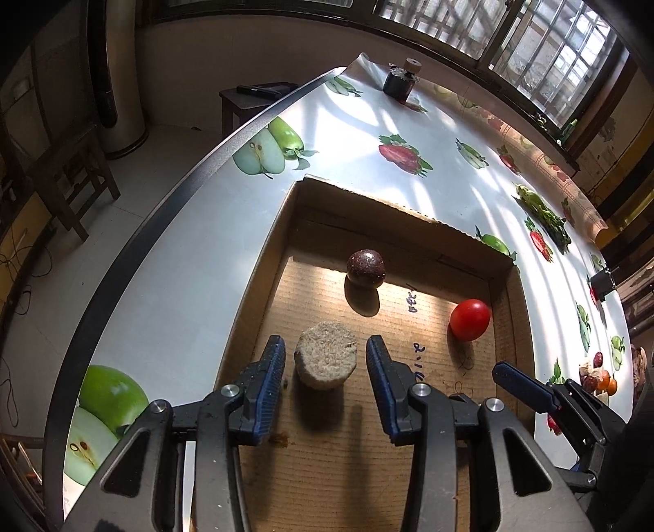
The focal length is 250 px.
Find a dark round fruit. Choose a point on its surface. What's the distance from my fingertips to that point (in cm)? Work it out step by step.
Where the fingertips would meet: pixel (325, 341), depth ≈ 13.1 cm
Dark round fruit: pixel (366, 270), depth ≈ 15.6 cm
Forward = object depth − fingertip depth = 15.6 − 13.1 = 2.5 cm
Right of the fingertips ≈ 2.6 cm
Down from the fingertips ≈ -3.8 cm
Straight-line distance = √(forward² + right² + down²) = √(2.5² + 2.6² + (-3.8)²) = 5.2 cm
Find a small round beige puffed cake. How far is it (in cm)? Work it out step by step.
Location: (325, 350)
Edge pixels: (294, 355), (356, 355)
Apparent size = 356 − 294 = 62 px
Actual size ≈ 3.0 cm
Distance from the camera = focal length × actual size / apparent size = 250 × 3.0 / 62 = 12.1 cm
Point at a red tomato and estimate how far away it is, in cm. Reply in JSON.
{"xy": [471, 316], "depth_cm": 15.1}
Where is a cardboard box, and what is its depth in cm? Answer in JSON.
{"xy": [328, 468], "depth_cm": 11.0}
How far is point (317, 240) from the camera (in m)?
0.18
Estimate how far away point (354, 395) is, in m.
0.13
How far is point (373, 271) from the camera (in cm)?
15.6
